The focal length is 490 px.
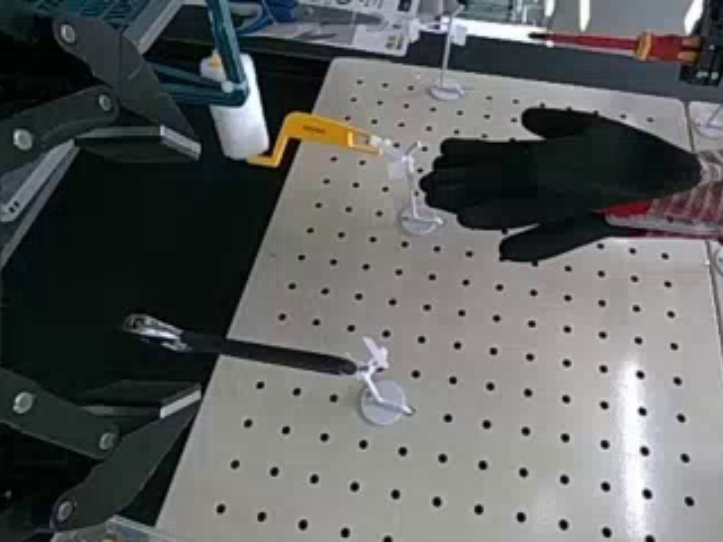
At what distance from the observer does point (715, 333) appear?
375mm

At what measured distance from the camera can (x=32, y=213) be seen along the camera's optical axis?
51.2 centimetres

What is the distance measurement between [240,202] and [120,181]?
0.132 m

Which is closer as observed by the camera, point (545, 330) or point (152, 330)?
point (152, 330)

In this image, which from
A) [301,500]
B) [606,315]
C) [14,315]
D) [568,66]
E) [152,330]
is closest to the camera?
[152,330]

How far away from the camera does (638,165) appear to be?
0.305 m

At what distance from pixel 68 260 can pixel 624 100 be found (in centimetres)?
58.9

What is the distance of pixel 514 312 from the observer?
404mm

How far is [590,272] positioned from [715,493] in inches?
7.40

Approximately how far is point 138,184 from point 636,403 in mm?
508

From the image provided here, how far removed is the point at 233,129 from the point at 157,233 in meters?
0.139

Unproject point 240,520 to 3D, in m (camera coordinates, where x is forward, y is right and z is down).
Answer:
(0.353, -0.084, 0.175)

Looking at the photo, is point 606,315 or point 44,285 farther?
point 44,285

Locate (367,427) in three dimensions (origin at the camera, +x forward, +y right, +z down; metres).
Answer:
(0.374, 0.005, 0.119)

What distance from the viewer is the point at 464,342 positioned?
1.303ft

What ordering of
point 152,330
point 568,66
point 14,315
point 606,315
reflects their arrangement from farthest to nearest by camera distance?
point 568,66 > point 14,315 > point 606,315 > point 152,330

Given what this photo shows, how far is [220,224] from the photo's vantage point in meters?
0.494

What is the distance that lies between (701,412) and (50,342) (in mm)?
533

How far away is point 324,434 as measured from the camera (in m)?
0.378

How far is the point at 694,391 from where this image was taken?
0.355 meters

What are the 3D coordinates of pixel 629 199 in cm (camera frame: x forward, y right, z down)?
(30.1, 17.3, -4.6)

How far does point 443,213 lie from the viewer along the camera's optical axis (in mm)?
463

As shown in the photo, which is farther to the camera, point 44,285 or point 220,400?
point 44,285
